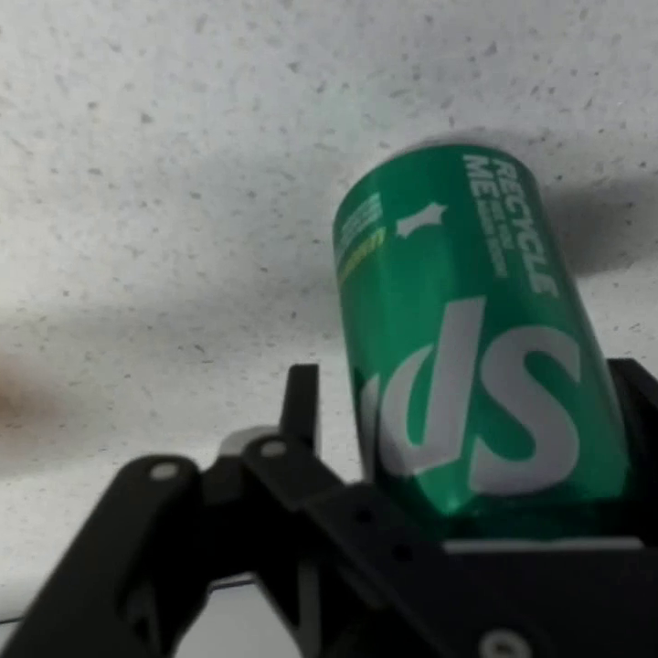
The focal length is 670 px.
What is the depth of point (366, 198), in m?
0.16
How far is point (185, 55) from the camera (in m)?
0.14
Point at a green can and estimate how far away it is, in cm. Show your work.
Location: (459, 246)
Edge pixels: (349, 364), (592, 329)
Apparent size = sqrt((592 - 349)^2 + (364 - 329)^2) = 246 px
True size ≈ 5.3 cm
Depth = focal length * true size / apparent size = 670 * 5.3 / 246 = 14.4 cm
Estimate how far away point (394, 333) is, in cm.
14.0
